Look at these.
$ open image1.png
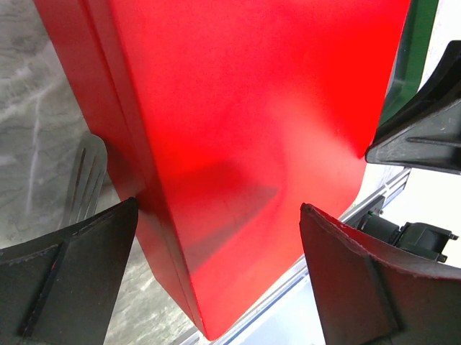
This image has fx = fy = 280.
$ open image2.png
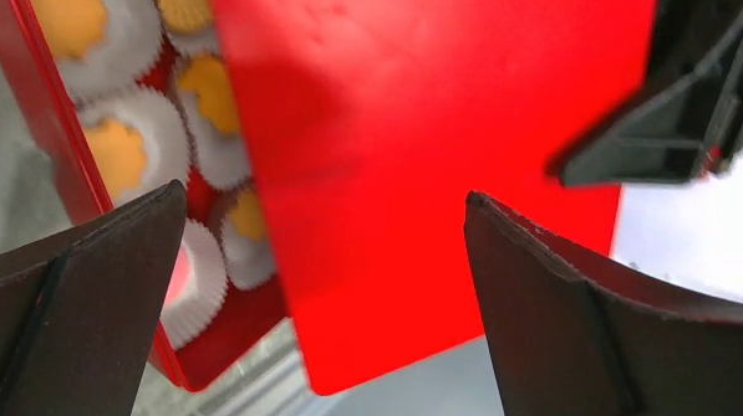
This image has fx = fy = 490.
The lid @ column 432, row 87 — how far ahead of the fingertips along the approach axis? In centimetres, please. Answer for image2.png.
6.9 centimeters.
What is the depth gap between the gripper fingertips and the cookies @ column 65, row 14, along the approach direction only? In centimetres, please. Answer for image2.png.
10.7 centimeters.
